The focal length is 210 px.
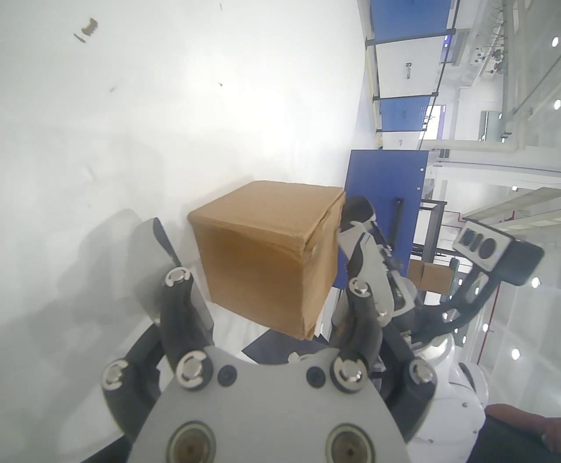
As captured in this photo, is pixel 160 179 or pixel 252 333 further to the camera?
pixel 252 333

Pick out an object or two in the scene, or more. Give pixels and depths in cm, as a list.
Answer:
- carton [263, 246]: 11.3 cm

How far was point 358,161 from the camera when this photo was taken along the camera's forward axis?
21.95 inches

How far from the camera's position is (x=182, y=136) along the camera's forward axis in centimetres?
12.2

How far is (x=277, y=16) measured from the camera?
17.8cm

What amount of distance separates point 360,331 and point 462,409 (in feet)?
0.776

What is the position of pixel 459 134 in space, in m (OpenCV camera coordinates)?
(4.379, -2.255, 4.638)

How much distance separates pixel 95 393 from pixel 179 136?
145mm

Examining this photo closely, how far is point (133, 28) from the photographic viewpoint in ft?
0.288

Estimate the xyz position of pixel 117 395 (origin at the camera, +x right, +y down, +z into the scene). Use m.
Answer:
(-0.049, 0.052, 0.062)

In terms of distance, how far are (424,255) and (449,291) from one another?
4.232 ft

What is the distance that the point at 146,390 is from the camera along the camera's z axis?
0.069m

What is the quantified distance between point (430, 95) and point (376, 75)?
100.1 centimetres

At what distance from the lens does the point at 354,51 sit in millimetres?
408

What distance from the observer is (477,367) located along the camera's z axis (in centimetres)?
21.8

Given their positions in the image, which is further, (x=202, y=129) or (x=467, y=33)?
(x=467, y=33)

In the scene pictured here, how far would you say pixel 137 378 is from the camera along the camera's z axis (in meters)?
0.069

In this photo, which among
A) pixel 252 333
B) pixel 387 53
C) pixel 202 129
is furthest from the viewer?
pixel 387 53
